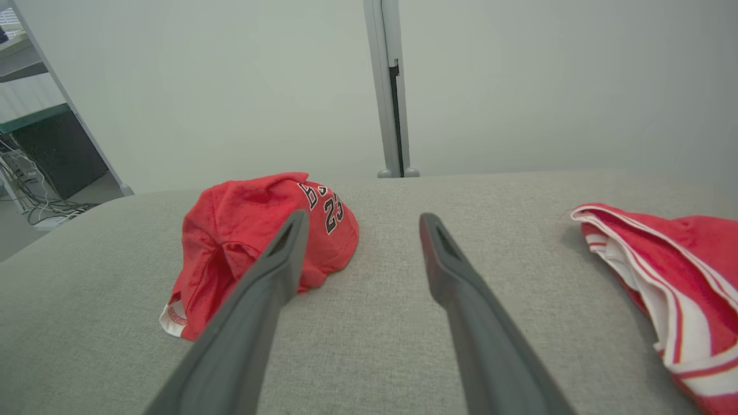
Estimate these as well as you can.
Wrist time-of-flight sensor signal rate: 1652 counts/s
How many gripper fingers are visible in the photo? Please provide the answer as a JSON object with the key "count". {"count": 2}
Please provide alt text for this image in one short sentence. Red fabric items with white trim lie on a grey surface in front of a robotic gripper.
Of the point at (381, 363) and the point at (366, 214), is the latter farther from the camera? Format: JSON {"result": true}
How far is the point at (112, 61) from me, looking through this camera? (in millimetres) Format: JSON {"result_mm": 736}
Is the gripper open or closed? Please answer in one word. Open
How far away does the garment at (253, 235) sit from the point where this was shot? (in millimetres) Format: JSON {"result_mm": 203}
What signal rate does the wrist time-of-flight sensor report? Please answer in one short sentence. The wrist time-of-flight sensor reports a signal rate of 1652 counts/s.
